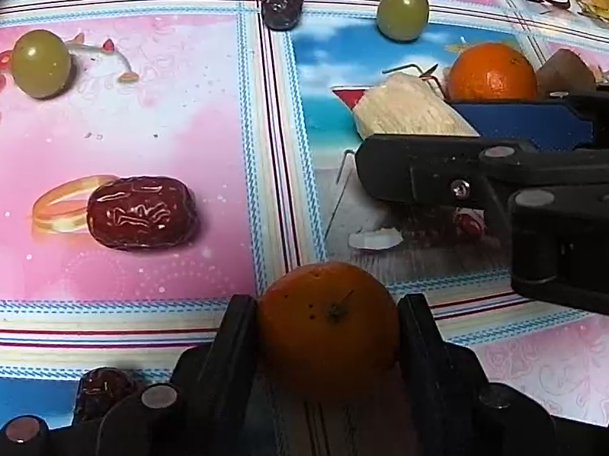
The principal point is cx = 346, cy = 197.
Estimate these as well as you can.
Question: Estimate the camera-relative 3D coordinates of the dark date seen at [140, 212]. Units: cm. Axes: x right, y down, z forward.
Answer: -5.0, 0.7, 12.0

